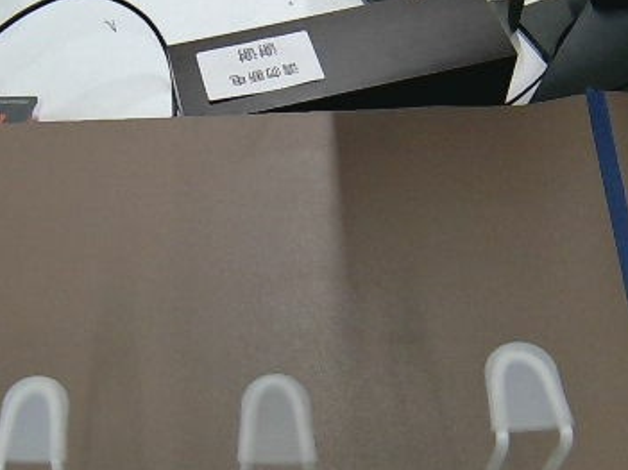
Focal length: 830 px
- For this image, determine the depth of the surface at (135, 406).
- 15.3 inches or so.
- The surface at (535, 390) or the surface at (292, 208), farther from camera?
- The surface at (292, 208) is deeper.
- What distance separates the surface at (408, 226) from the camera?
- Roughly 17.8 inches.
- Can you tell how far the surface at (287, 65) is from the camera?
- Approximately 22.5 inches.
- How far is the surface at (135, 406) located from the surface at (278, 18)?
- About 16.2 inches, straight-line.
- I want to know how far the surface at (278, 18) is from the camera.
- Somewhere near 27.6 inches.
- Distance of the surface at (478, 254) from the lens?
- The depth is 17.3 inches.
